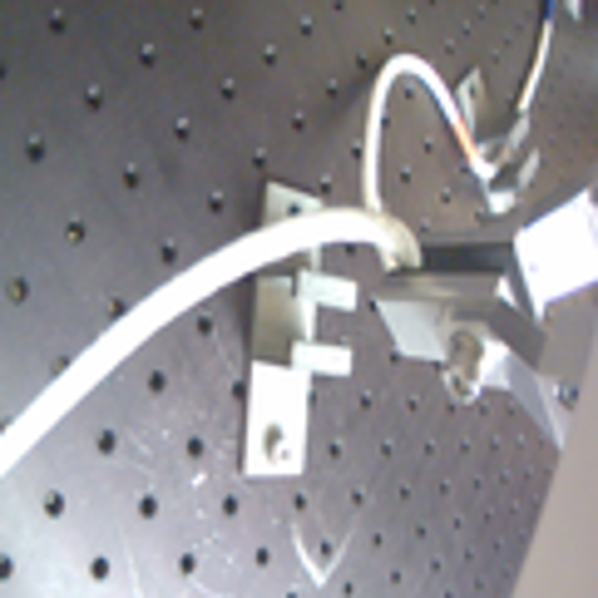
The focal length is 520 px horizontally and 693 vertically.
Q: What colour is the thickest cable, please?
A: White
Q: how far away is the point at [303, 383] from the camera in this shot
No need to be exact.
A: Roughly 22 centimetres.
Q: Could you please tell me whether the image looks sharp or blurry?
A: Somewhat blurry
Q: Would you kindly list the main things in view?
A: There are cables, metal brackets and other metal fittings on a surface with rows of small holes.
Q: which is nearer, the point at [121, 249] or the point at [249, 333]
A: The point at [121, 249] is nearer the lens.
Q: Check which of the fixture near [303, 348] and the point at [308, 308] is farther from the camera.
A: The point at [308, 308] is more distant.
